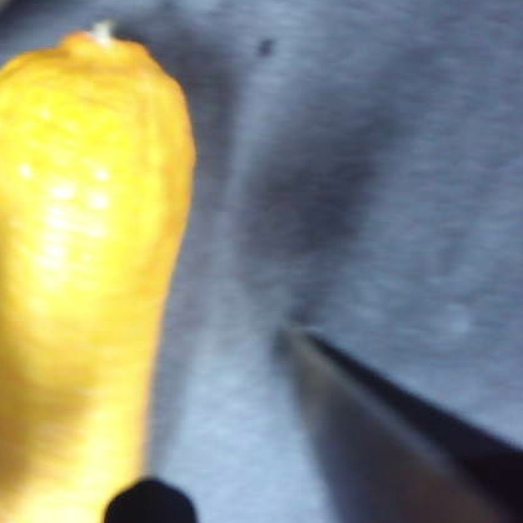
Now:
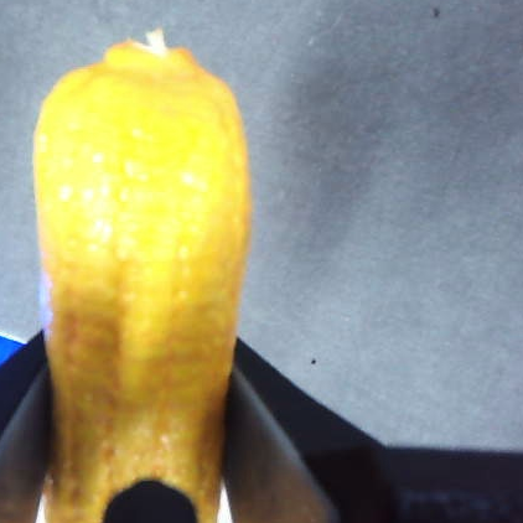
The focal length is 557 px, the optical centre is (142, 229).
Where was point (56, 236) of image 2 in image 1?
moved
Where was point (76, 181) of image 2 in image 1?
moved
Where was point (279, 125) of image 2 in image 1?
out of view
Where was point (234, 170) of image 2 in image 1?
moved
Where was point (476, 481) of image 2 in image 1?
on the gripper
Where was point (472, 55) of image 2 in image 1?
out of view
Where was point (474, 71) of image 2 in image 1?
out of view
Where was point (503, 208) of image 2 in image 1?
out of view
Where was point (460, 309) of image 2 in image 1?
out of view
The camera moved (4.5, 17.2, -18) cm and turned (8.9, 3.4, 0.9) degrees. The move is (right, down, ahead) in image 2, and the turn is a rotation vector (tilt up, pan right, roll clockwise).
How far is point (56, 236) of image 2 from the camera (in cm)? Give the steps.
In image 1: it moved, so can't triangulate
Estimated depth ≈ 11.0 cm
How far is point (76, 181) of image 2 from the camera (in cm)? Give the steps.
In image 1: it moved, so can't triangulate
Estimated depth ≈ 10.5 cm
